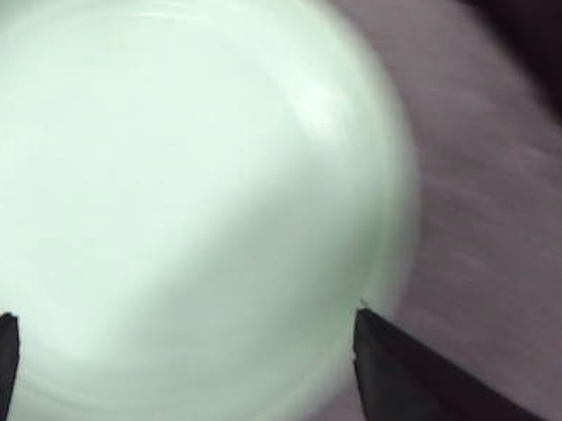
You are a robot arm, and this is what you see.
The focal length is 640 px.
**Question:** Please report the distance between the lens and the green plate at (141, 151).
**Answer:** 278 millimetres

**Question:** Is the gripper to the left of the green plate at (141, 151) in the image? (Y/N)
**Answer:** N

